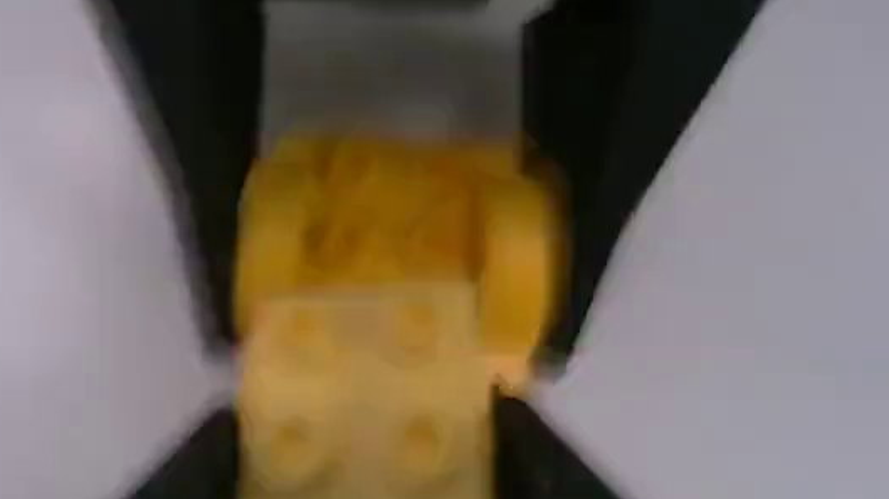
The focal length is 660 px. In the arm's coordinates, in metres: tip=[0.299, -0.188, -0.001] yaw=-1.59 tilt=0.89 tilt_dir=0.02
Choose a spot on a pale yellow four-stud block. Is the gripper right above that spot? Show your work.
Pale yellow four-stud block: at (360, 429)
Spot straight below the gripper: (369, 429)
Error right in the image: about 0.000 m
Error up in the image: about -0.001 m
Image right, in the arm's axes = (cos(yaw), sin(yaw)) = (cos(-1.59), sin(-1.59)) = (-0.019, -1.000)
Image up, in the arm's axes = (-sin(yaw), cos(yaw)) = (1.000, -0.019)
Move = error right * image right + error up * image up = 0.000 * (-0.019, -1.000) + (-0.001) * (1.000, -0.019) = (-0.001, 0.000) m
Target = tip + move = (0.299, -0.188) + (-0.001, 0.000) = (0.298, -0.188) m
Length of the move = sqrt((-0.001)^2 + 0.000^2) = 0.001 m
Lined up (within 0.02 m)? 0.001 < 0.02, so yes
